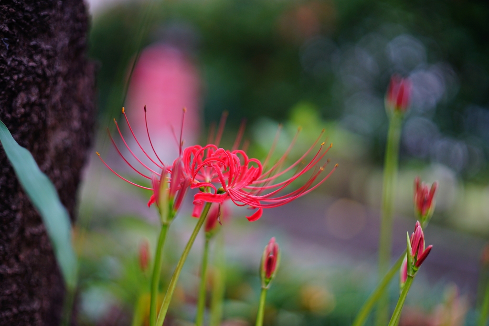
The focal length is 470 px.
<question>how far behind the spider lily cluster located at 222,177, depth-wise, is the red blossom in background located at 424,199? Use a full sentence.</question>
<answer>Compared with the spider lily cluster located at 222,177, the red blossom in background located at 424,199 is farther from the lens by 2.9 inches.</answer>
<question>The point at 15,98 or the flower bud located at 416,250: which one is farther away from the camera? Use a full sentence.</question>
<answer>Of the point at 15,98 and the flower bud located at 416,250, the one farther from the camera is the point at 15,98.</answer>
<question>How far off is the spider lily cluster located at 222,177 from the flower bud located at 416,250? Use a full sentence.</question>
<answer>Taking depth into account, the flower bud located at 416,250 and the spider lily cluster located at 222,177 are 6.0 inches apart.</answer>
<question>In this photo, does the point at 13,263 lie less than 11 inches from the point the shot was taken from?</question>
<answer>no</answer>
